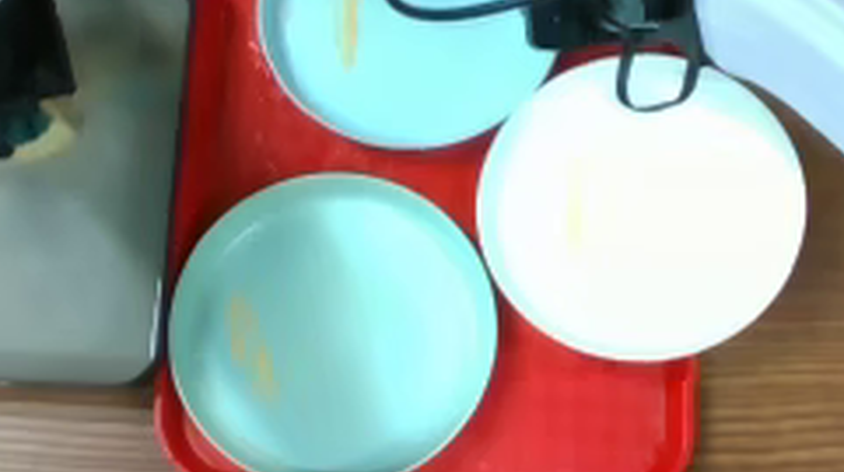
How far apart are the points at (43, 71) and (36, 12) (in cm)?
3.2
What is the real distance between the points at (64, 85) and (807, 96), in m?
0.410
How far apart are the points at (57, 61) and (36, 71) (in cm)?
1.3
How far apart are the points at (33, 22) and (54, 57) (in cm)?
2.2
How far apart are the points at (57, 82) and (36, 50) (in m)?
0.020
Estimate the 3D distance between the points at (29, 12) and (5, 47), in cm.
3.7
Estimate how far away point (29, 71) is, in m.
0.856
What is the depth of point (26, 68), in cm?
85.6
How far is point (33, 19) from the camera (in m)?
0.857
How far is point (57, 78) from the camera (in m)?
0.856
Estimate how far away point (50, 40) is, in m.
0.857
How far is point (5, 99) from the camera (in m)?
0.855
